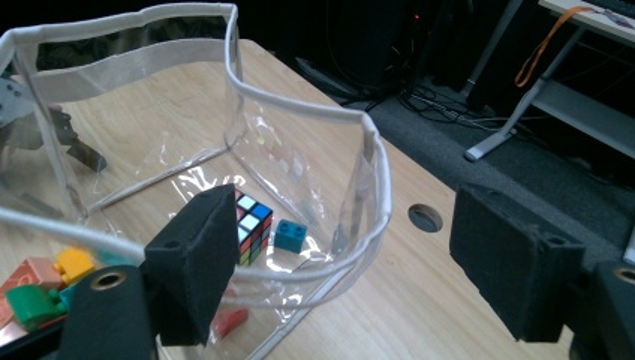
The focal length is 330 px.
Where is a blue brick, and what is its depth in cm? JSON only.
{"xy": [289, 234], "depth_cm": 35.1}
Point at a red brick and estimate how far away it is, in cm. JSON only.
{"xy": [231, 320], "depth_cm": 29.5}
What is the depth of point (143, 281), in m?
0.06
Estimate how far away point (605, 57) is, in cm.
150.6
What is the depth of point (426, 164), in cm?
157.6
